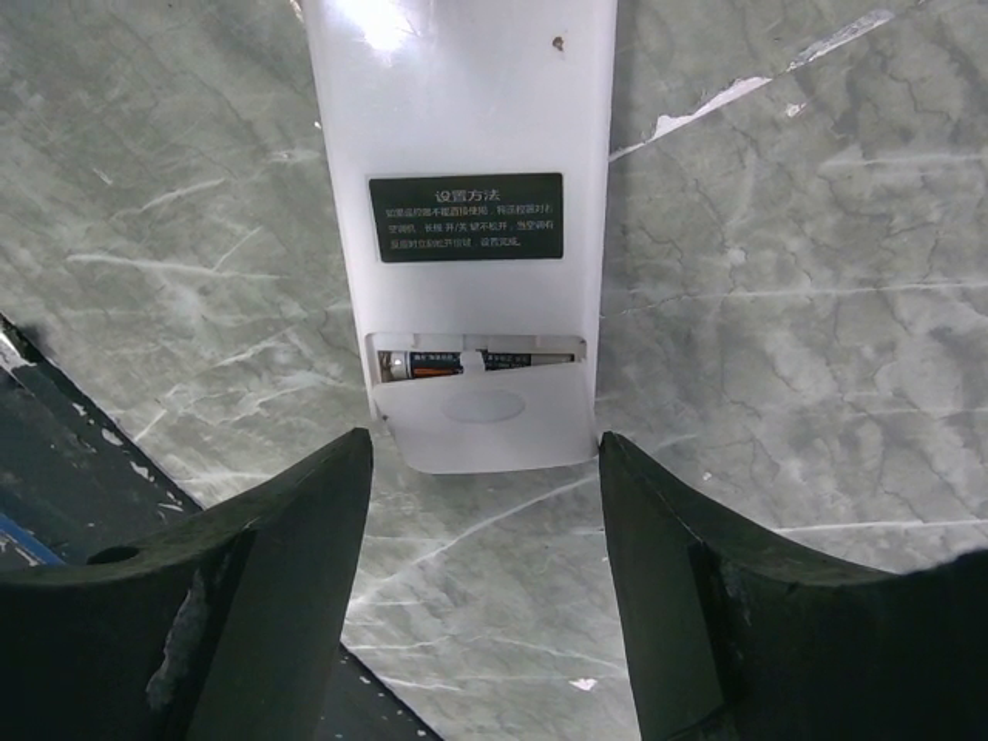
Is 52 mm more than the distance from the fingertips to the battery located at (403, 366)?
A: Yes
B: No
A
